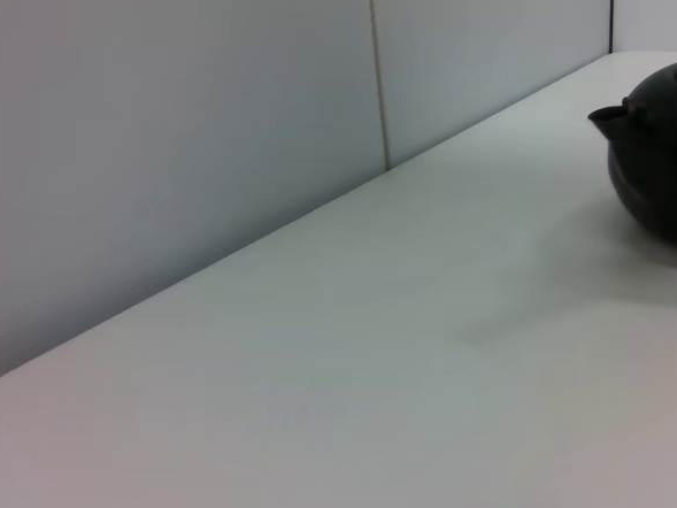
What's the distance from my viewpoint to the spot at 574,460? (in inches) 9.8 inches.
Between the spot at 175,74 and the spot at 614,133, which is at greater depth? The spot at 175,74.
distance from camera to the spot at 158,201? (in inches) 16.2 inches.
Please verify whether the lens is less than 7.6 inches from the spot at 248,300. No.
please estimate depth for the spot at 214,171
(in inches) 17.2 inches.
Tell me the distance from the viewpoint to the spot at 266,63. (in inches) 17.5 inches.
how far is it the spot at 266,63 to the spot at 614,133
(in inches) 8.9 inches.
